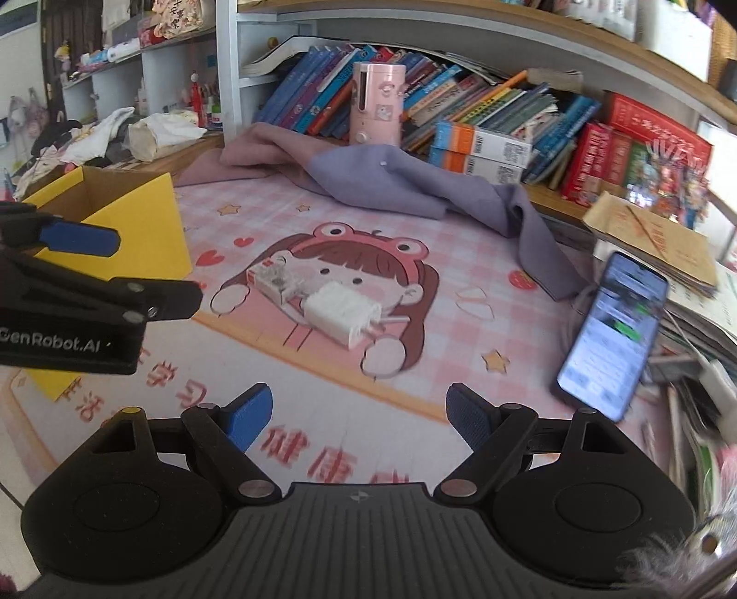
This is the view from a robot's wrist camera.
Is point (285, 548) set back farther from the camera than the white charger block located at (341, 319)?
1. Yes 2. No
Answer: 2
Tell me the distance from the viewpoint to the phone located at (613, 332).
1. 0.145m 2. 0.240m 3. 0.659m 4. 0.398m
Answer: 2
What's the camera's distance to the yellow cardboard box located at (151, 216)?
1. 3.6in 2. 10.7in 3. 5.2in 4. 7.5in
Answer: 2
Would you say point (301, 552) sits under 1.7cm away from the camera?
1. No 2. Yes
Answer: 1
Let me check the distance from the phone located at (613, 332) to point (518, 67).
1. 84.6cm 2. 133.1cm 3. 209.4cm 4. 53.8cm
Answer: 4
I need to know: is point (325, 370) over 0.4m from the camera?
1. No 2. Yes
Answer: 1
